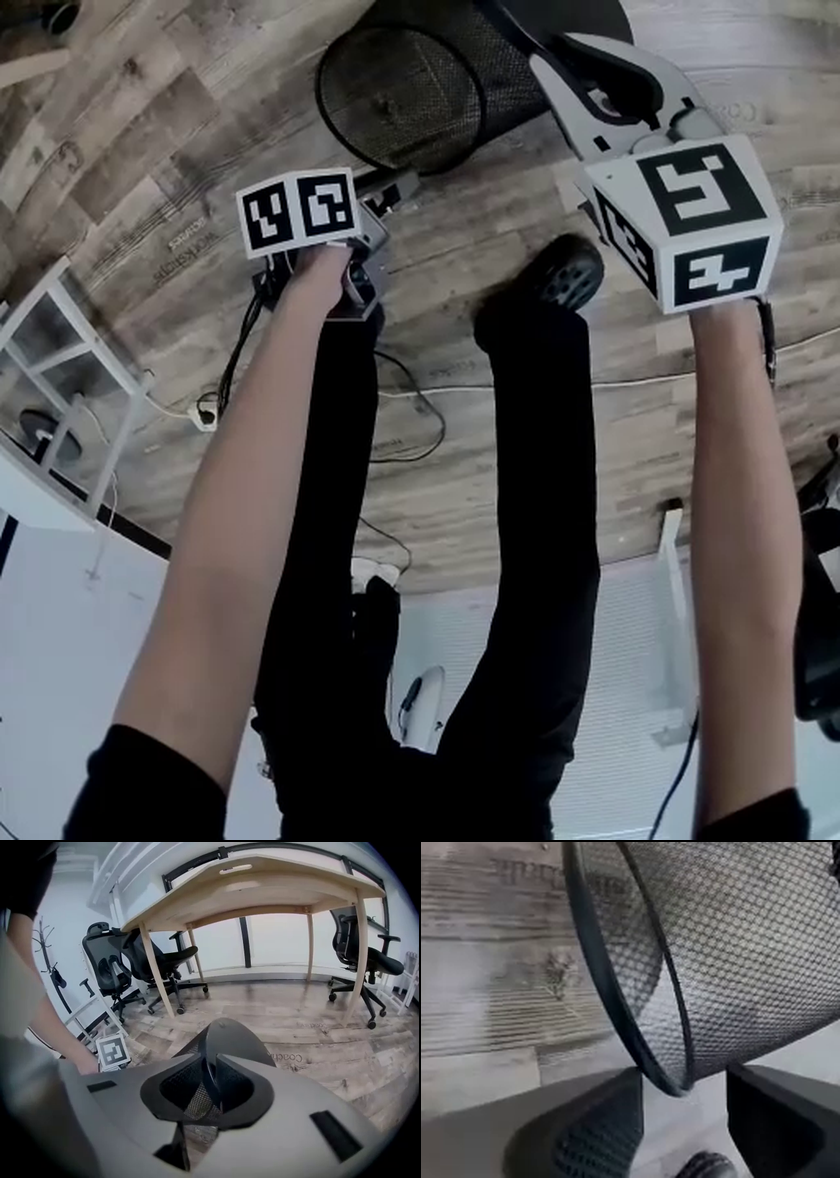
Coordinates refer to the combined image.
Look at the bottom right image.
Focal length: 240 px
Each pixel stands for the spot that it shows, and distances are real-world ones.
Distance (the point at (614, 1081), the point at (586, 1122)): 23 millimeters
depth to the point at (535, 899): 222 millimeters
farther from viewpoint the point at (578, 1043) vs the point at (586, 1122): the point at (578, 1043)
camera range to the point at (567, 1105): 79 millimeters
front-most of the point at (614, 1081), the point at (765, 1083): the point at (765, 1083)
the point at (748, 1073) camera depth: 87 millimeters
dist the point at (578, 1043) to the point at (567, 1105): 192 millimeters
